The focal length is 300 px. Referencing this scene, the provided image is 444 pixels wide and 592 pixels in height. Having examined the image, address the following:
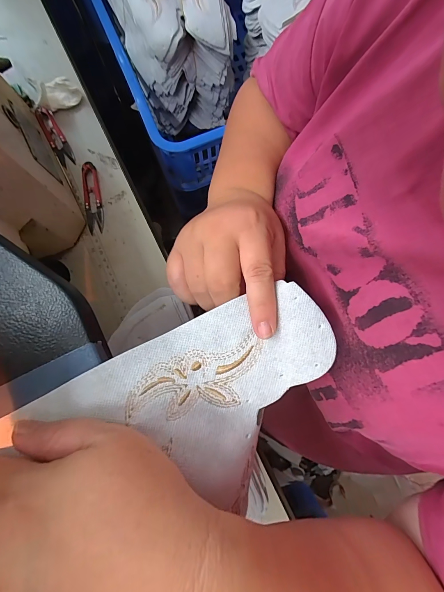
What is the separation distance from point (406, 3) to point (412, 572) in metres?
0.332

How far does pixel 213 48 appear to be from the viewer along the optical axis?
42.2cm

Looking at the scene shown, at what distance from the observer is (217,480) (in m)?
0.200

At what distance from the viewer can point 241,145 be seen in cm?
28.1

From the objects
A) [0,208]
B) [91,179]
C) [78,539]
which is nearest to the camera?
[78,539]

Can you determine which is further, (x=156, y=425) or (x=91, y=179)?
(x=91, y=179)

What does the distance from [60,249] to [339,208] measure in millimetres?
346

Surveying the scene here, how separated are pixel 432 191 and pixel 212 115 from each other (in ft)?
1.747

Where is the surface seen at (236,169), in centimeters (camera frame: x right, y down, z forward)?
(1.5, -12.1, 26.5)

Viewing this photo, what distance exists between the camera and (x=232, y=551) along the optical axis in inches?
5.39

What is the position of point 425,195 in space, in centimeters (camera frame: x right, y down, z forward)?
(12.8, -6.4, 17.5)

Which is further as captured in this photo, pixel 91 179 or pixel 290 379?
pixel 91 179

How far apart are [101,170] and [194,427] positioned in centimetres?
36.7

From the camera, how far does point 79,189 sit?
1.323 ft

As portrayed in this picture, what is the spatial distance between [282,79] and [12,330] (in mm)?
299

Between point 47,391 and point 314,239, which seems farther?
point 314,239

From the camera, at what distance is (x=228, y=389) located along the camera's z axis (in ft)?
0.670

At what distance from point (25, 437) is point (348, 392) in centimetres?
19.7

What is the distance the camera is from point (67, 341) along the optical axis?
0.195m

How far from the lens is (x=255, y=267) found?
0.194 metres

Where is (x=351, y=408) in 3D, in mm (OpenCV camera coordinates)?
(90, 76, 214)

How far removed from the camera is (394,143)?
179 mm

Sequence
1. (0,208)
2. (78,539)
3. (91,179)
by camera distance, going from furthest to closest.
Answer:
(91,179) → (0,208) → (78,539)
